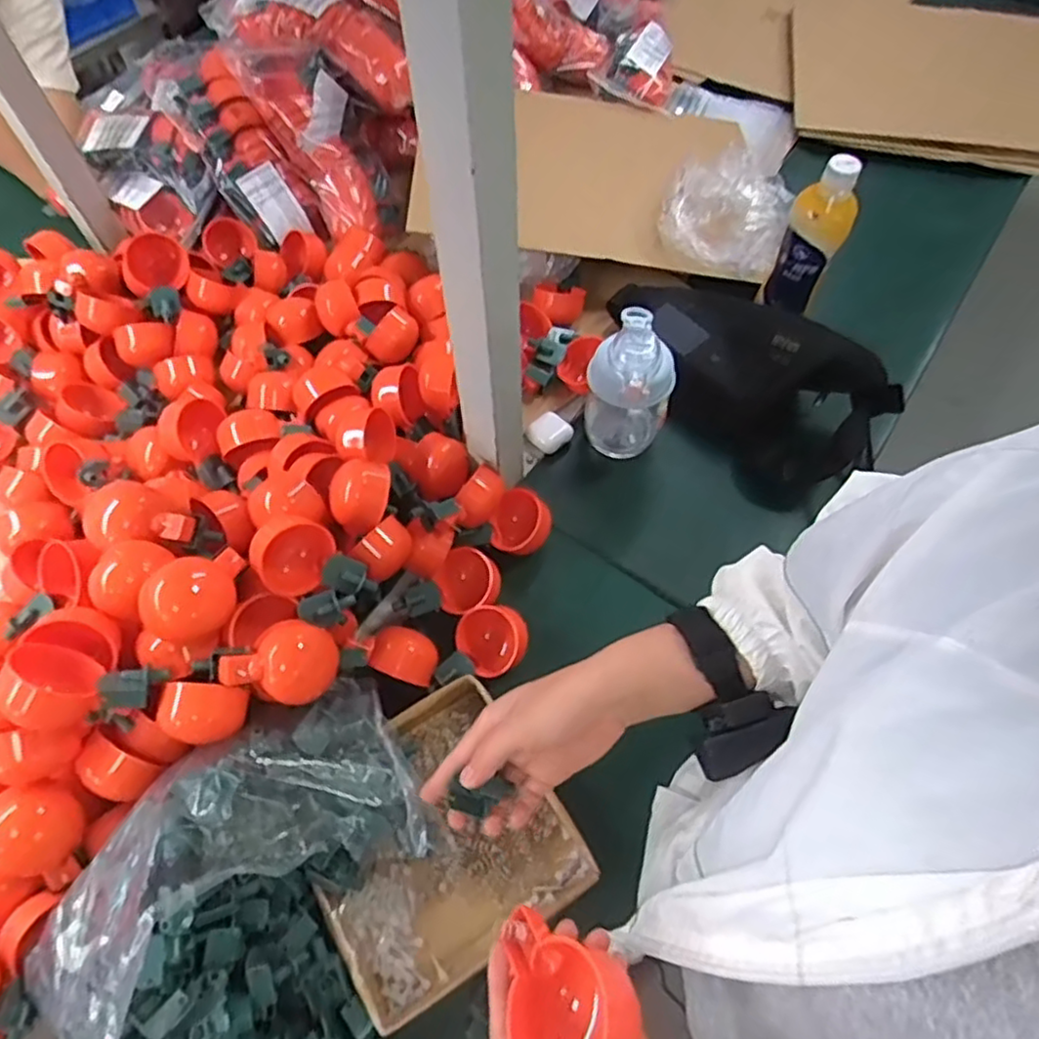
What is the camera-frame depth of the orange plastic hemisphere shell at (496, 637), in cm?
62.1
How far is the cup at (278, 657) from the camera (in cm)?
53.1
